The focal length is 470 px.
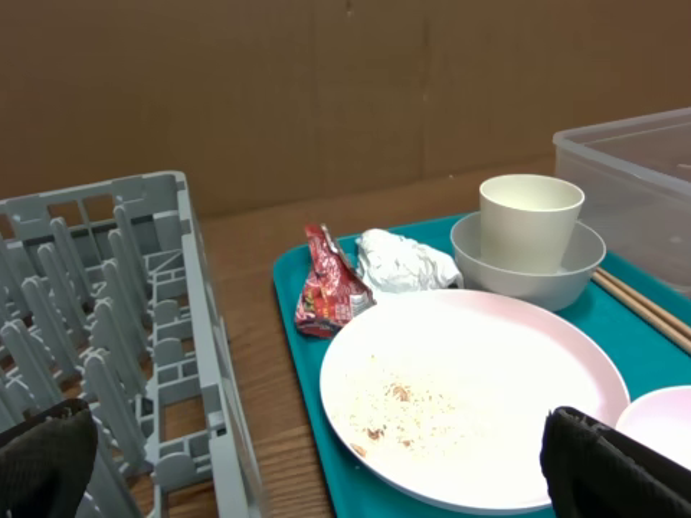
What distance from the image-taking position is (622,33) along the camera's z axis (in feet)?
2.152

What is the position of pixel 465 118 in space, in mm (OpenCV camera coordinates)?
(163, -192, 648)

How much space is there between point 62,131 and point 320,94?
30.1 centimetres

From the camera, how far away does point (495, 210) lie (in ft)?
1.208

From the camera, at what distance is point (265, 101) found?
21.92 inches

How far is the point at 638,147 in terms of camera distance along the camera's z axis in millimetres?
521

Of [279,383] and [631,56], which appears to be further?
[631,56]

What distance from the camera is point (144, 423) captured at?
0.292m

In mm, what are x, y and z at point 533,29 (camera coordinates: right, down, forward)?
(241, -296, 612)

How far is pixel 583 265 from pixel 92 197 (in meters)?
0.451

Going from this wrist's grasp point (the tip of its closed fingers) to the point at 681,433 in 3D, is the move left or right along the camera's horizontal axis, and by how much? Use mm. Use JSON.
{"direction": "right", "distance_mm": 182}

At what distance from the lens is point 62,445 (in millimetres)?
81

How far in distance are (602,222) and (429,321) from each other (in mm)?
209

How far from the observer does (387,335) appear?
36.2 centimetres

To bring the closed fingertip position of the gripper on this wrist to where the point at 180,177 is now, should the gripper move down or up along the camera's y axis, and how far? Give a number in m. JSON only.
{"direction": "up", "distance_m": 0.112}

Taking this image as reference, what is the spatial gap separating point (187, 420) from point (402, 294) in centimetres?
20.3

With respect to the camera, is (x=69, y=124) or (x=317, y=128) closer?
(x=69, y=124)

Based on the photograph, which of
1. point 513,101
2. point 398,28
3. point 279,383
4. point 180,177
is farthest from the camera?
point 513,101

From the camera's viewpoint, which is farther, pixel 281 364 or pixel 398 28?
pixel 398 28

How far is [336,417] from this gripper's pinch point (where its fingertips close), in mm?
206

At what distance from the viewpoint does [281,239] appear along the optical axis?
1.772ft

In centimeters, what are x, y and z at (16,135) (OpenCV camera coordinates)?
(-36.6, -13.7, 49.8)

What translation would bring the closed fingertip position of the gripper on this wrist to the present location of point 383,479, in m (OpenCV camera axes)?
(0.027, 0.087, 0.162)

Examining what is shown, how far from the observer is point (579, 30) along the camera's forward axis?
0.633m

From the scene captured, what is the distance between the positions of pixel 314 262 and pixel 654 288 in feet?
0.930

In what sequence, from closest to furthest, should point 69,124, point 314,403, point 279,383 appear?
point 314,403
point 279,383
point 69,124

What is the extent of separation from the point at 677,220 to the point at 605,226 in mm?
76
